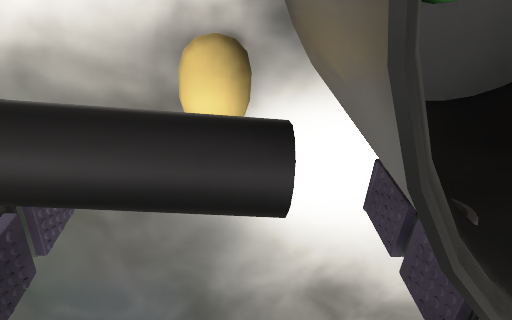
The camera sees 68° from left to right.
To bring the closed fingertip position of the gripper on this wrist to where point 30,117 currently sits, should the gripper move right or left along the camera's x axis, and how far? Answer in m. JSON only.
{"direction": "left", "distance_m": 0.020}

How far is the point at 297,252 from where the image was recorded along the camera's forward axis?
0.863 feet

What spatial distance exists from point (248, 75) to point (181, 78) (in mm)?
29

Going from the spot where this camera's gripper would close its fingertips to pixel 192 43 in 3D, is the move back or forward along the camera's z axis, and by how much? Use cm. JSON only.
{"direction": "forward", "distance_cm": 2.6}

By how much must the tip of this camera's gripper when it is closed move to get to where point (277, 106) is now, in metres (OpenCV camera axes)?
(0.022, -0.036, 0.068)

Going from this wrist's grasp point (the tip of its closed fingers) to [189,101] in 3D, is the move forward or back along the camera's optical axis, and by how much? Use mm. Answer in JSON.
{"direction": "forward", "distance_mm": 28}

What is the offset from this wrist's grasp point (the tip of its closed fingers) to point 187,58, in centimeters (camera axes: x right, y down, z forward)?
(-1.8, -5.0, 2.2)

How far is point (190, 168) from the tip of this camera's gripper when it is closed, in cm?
8.7

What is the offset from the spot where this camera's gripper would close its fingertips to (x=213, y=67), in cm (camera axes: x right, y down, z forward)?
(-0.7, -4.6, 1.9)

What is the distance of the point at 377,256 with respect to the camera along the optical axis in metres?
0.270

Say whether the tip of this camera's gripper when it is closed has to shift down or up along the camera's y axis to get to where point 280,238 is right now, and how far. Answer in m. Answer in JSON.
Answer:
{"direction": "down", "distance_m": 0.045}

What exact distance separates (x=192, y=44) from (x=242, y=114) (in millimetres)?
37

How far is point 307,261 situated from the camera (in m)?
0.268

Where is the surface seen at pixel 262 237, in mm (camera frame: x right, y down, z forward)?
(4, 52, 254)

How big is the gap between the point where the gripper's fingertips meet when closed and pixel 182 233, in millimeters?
121

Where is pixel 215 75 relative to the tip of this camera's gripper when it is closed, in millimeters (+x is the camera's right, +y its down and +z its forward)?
(-6, -42, 20)

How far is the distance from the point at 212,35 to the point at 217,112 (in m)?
0.034

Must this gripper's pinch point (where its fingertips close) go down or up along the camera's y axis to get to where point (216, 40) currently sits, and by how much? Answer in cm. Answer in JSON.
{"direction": "up", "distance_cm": 5.8}

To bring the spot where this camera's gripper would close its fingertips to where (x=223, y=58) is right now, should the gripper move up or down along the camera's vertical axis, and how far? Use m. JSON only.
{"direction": "up", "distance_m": 0.050}

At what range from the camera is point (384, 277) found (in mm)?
281
